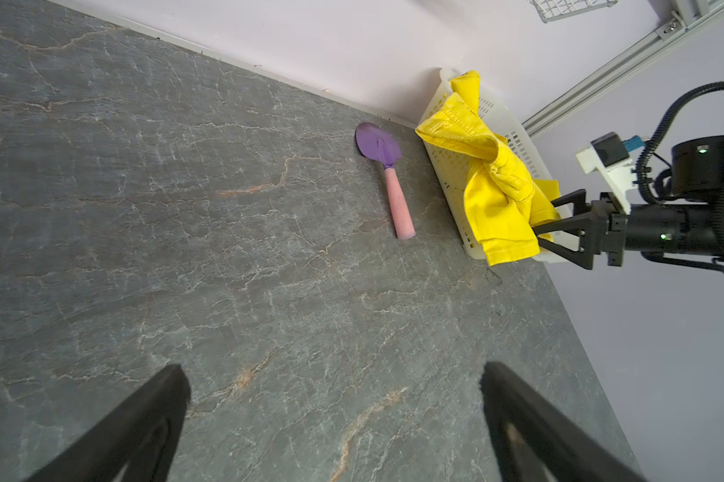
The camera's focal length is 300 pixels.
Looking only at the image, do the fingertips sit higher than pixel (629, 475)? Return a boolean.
True.

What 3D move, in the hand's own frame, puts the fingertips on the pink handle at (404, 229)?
Right 0.11 m, down 0.12 m, forward 0.30 m.

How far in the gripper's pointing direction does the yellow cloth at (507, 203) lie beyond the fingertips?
0.29 m.

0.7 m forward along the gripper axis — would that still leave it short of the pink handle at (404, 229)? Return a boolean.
False

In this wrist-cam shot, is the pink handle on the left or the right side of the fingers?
Right.

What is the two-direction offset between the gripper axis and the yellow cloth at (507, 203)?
Right 0.24 m, down 0.08 m.

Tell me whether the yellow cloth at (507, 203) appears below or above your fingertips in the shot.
Above.

